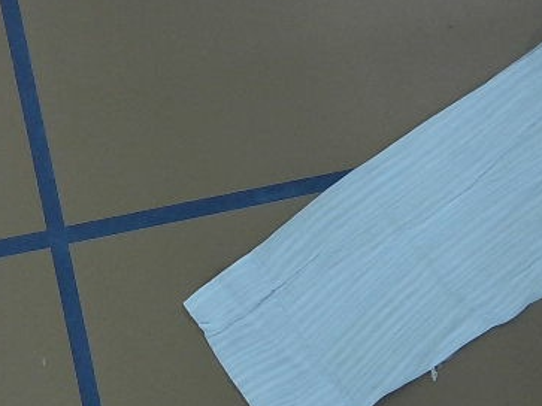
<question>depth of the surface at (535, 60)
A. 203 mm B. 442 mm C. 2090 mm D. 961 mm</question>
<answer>B.</answer>
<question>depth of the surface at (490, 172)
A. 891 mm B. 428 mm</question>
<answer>B.</answer>
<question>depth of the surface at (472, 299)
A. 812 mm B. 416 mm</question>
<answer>B.</answer>
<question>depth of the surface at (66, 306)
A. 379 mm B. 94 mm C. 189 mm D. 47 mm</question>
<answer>A.</answer>
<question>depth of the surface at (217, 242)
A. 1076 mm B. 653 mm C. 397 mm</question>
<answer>C.</answer>
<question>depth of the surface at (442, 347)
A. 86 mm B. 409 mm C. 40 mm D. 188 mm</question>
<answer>B.</answer>
